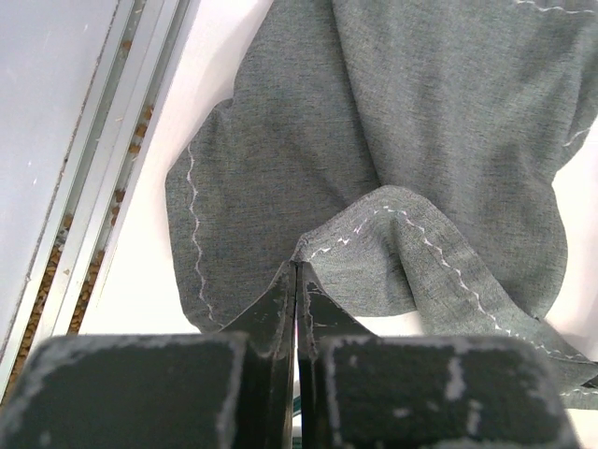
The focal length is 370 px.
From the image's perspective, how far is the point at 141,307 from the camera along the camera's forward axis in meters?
0.282

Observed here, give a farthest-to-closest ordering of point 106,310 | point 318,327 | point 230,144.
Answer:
point 106,310, point 230,144, point 318,327

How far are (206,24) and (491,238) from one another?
0.926 feet

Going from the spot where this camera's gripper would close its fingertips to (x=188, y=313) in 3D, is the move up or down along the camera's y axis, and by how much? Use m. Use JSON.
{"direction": "down", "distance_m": 0.045}

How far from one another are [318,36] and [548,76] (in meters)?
0.196

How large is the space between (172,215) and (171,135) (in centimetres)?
6.0

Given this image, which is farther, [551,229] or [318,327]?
[551,229]

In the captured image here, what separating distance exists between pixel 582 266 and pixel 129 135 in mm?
430

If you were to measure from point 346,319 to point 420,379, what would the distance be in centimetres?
5.7

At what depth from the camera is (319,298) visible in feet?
0.335

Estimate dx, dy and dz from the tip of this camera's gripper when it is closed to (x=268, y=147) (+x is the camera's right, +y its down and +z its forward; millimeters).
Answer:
(-22, -76, 119)

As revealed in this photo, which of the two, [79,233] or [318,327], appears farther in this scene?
[79,233]

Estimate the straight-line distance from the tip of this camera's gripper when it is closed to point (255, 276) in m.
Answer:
0.133

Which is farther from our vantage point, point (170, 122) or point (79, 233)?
point (79, 233)

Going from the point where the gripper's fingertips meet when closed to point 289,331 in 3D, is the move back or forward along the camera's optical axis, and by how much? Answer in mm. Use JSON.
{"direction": "back", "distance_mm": 67}

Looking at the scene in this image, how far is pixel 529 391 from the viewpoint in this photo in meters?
0.031

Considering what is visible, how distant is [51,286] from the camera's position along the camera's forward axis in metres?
0.309

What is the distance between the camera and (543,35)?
30.2 cm

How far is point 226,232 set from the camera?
0.898 feet

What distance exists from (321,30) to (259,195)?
133 mm

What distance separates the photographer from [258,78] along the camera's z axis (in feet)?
0.850

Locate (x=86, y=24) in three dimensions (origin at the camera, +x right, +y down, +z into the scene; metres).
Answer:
(-0.155, -0.144, 0.259)

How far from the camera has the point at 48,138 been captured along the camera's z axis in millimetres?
264

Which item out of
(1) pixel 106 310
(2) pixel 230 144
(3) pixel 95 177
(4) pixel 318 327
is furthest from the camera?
(3) pixel 95 177

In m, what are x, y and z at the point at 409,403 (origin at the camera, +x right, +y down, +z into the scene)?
(0.009, 0.015, 0.031)

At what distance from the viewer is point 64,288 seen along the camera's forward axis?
302 mm

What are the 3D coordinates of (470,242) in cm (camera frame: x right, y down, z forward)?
(14.1, 1.5, 30.2)
